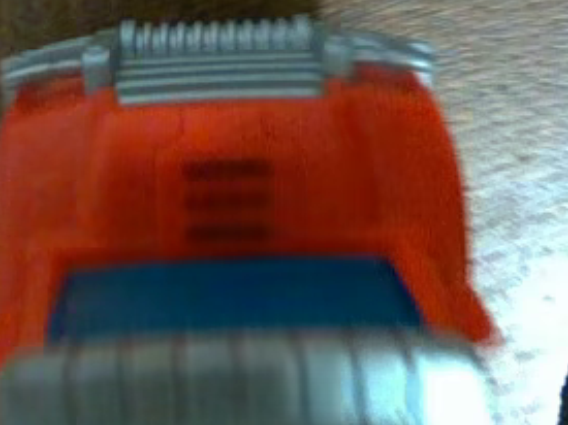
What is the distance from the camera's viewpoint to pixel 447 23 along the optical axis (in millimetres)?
111

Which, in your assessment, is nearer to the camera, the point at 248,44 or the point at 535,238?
the point at 248,44

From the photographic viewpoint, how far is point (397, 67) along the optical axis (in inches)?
3.11

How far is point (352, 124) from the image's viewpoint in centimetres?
7.1

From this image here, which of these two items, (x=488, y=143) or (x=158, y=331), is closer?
(x=158, y=331)

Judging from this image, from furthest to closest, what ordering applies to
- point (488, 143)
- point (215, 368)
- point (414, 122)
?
point (488, 143) > point (414, 122) > point (215, 368)

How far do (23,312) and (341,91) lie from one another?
1.57 inches

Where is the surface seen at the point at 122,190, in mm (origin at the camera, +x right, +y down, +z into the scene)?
(-16, -2, 67)

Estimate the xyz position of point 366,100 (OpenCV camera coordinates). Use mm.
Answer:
(9, -12, 73)

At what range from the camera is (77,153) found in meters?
0.07

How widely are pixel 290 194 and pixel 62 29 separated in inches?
2.25

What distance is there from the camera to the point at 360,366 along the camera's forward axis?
5.4 centimetres

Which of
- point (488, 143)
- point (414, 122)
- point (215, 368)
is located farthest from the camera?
point (488, 143)

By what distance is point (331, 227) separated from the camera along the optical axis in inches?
2.67

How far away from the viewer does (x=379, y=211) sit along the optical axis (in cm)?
6.9

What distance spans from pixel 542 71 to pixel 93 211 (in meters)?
0.08

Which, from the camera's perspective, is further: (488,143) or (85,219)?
(488,143)

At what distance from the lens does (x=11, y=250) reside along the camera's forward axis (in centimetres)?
7.0

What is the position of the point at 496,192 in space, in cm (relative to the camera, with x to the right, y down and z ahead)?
(3.6, -0.4, 12.1)

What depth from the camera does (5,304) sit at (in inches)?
2.64

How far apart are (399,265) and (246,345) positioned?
0.02 metres

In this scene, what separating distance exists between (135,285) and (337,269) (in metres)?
0.02
